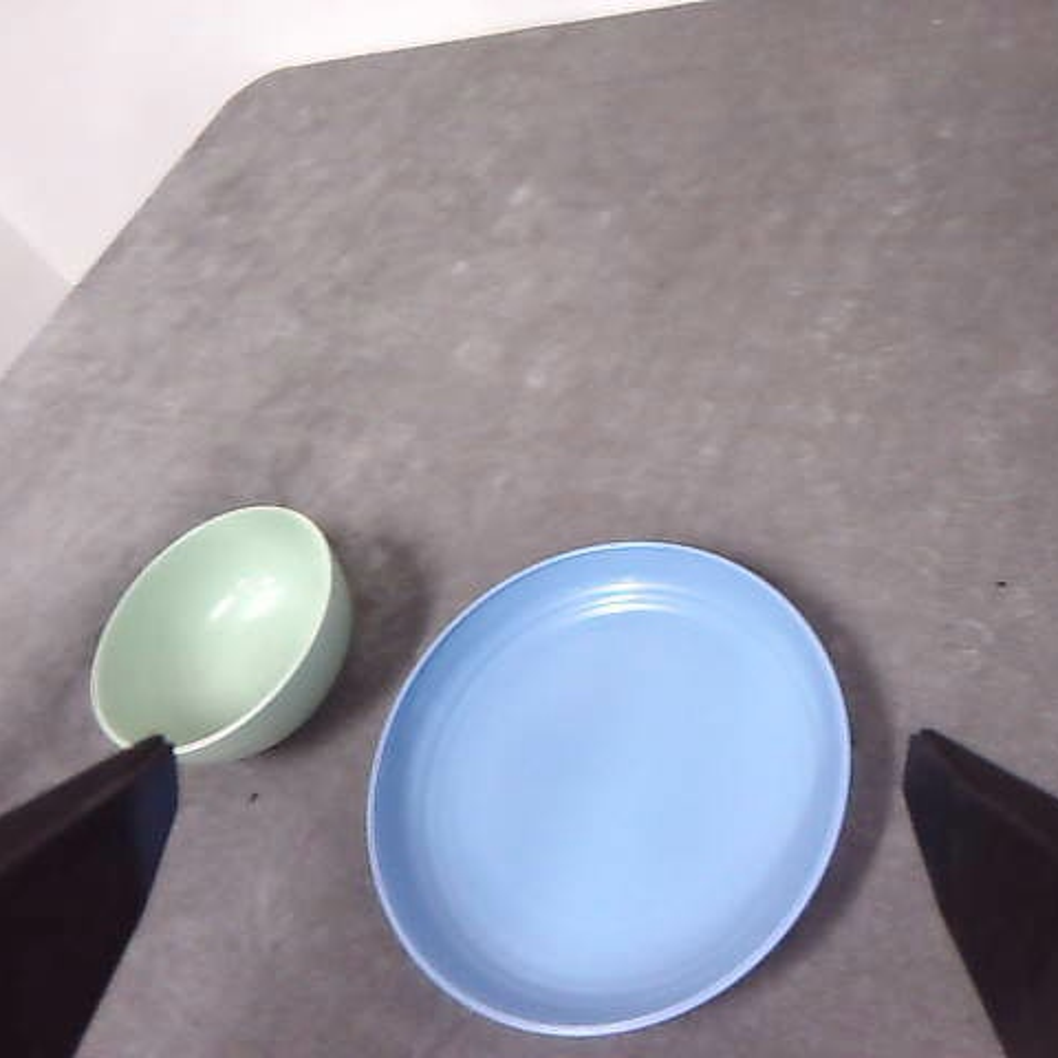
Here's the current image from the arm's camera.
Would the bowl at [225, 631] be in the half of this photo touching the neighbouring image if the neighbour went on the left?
Yes.

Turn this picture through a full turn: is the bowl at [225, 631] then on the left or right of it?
Left.

